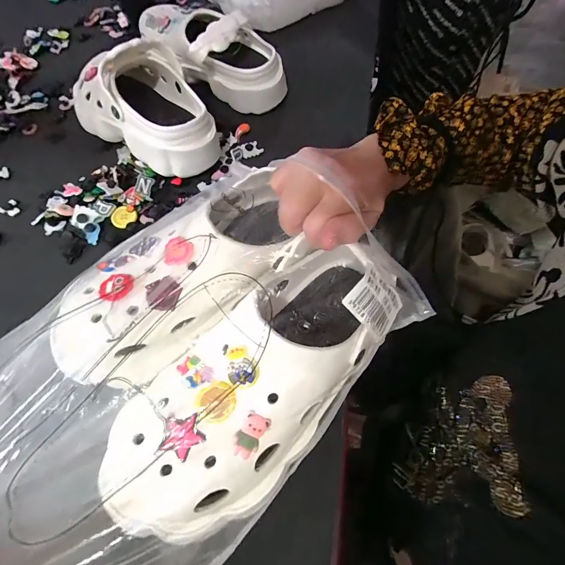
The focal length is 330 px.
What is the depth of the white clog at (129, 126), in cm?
44.2
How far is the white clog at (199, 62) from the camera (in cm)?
50.4
